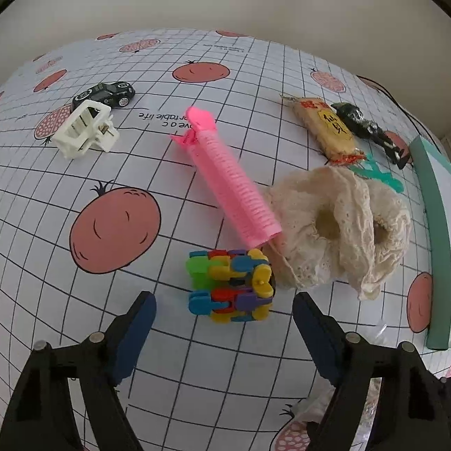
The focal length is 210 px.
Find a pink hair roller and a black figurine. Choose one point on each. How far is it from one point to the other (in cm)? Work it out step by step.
Pink hair roller: at (229, 180), depth ≈ 12.2 cm
Black figurine: at (369, 134), depth ≈ 16.7 cm
Difference in the image plane ≈ 17.1 cm
Depth difference = 16.7 - 12.2 = 4.5 cm
Total distance = √(difference in the image plane² + depth difference²) = √(17.1² + 4.5²) = 17.7 cm
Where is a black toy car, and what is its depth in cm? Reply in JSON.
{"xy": [104, 94], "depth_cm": 15.0}
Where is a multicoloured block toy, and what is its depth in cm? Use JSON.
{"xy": [231, 284], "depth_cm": 10.1}
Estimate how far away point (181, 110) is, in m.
0.176
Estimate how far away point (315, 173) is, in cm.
13.1
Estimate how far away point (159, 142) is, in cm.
16.1
